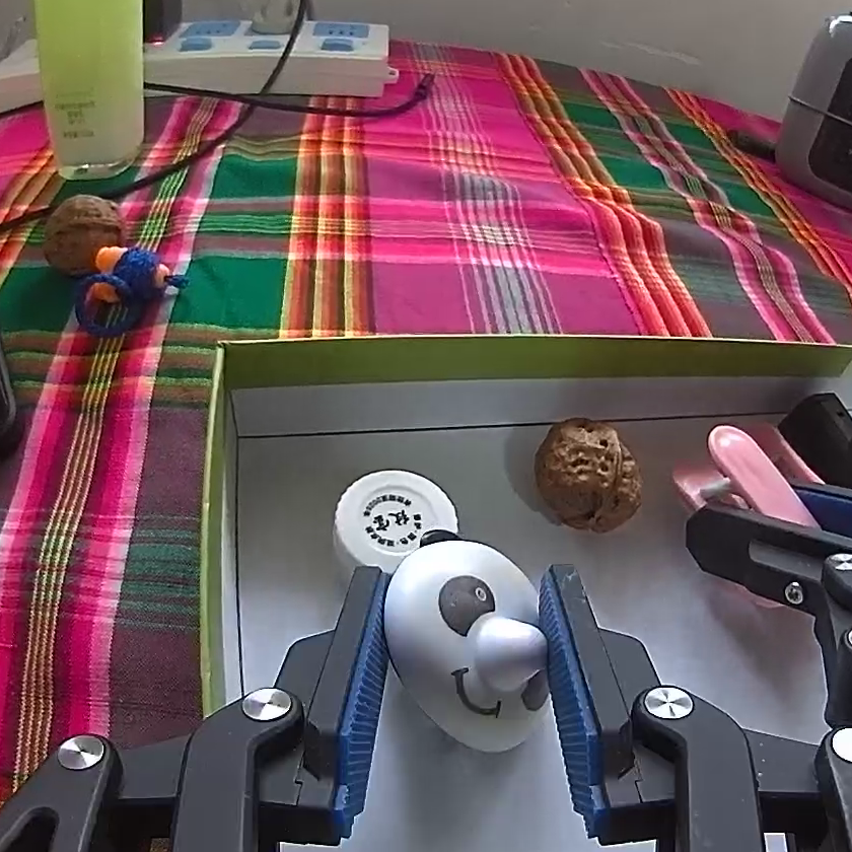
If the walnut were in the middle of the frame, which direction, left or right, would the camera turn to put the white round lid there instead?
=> Left
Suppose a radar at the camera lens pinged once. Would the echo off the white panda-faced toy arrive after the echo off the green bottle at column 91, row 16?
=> No
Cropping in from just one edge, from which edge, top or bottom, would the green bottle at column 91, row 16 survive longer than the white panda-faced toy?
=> Bottom
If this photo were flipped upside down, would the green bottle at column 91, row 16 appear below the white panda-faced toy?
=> Yes
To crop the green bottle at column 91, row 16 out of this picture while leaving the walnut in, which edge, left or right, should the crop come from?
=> Left
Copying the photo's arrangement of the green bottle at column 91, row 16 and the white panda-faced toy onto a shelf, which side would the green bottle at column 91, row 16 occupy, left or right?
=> Left
